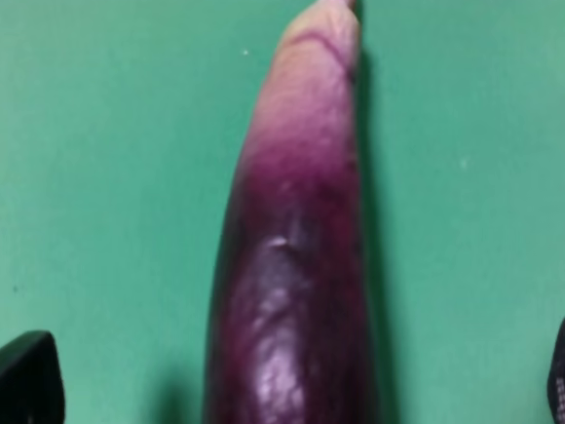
Please tell me the depth of the surface at (492,73) as seen from the camera. [centimeters] A rough figure will do. 20 cm
I'd like the distance from the camera to the surface at (138,118). [centimeters] A rough figure will do. 19 cm
Need to know if the surface at (390,27) is further from the camera than the surface at (483,332). Yes
Looking at this photo, what's the depth of the surface at (119,50), in centimeters? A rough figure will do. 19 cm
i need the depth for the surface at (393,294)
[centimeters] A rough figure will do. 17 cm
